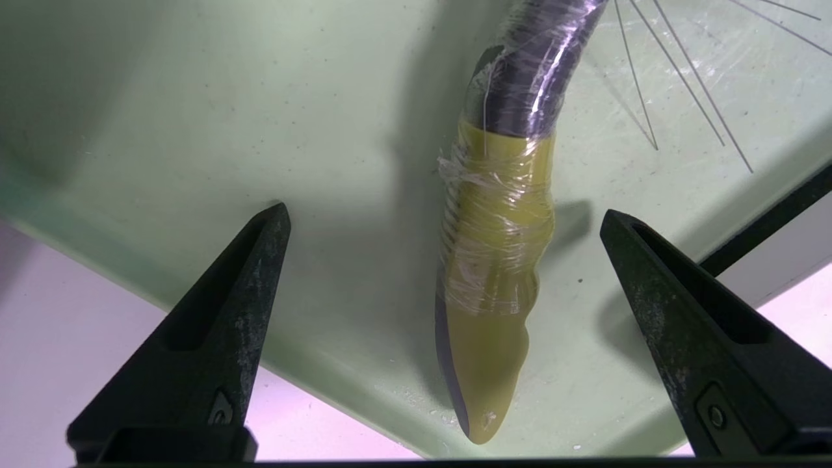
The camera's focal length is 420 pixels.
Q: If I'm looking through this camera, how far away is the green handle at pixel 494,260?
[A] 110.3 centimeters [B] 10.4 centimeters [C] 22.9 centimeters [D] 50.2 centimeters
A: B
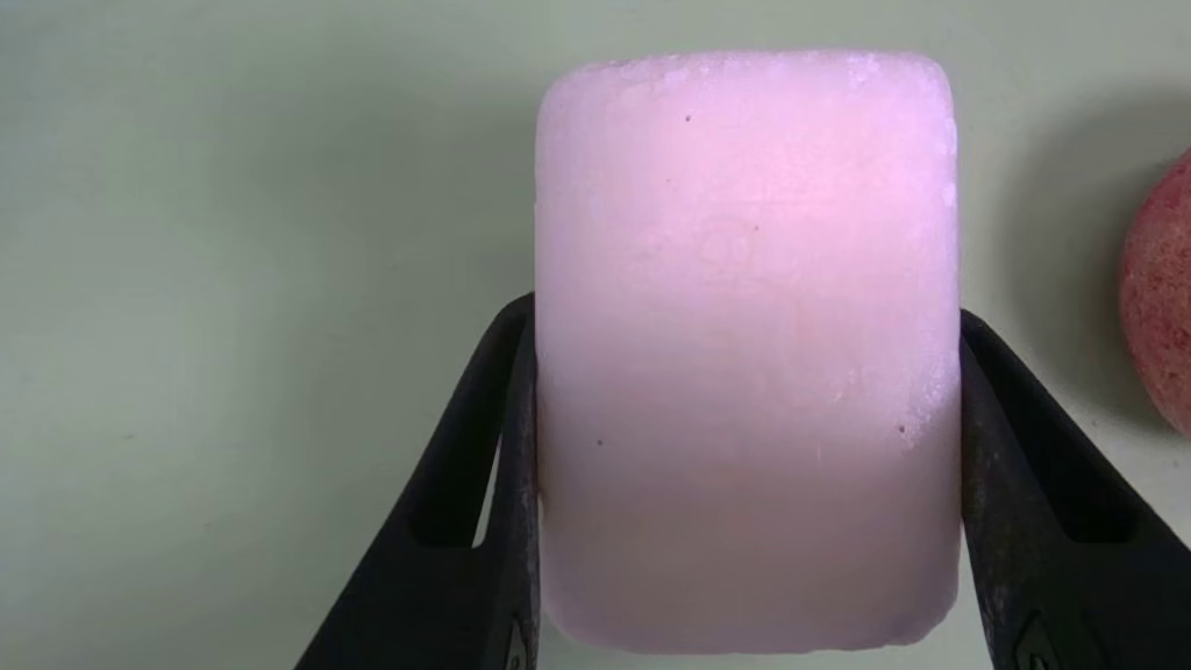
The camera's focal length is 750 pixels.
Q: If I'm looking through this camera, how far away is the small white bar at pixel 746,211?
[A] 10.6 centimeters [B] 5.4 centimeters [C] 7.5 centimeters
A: A
